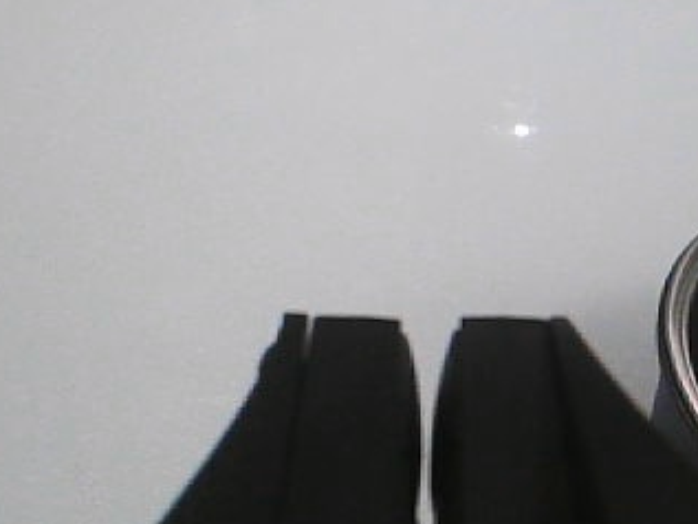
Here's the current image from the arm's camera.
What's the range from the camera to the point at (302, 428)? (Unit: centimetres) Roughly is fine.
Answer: Around 10 centimetres.
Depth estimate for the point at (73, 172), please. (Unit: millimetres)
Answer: Approximately 546 millimetres.
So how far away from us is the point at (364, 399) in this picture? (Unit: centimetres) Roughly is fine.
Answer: I'd estimate 10 centimetres.
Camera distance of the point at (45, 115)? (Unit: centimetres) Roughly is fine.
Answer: Approximately 58 centimetres.
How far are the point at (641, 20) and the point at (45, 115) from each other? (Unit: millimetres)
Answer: Looks like 352 millimetres.
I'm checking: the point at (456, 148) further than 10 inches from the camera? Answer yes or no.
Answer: Yes
